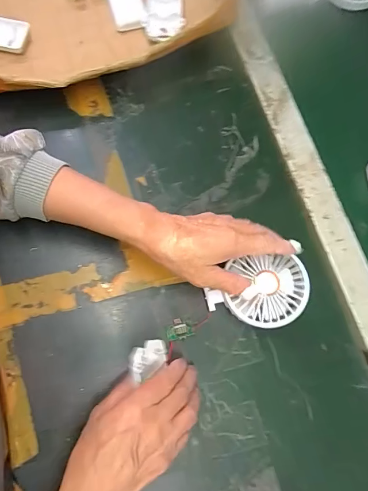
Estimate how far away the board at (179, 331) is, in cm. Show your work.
Endpoints: (166, 330), (193, 330)
Actual span: about 3.0 cm
Span in the image = 193 - 166 = 27 px
Focal length: about 340 px
Distance from the camera = focal length * actual span / span in the image = 340 * 3.0 / 27 = 37.8 cm
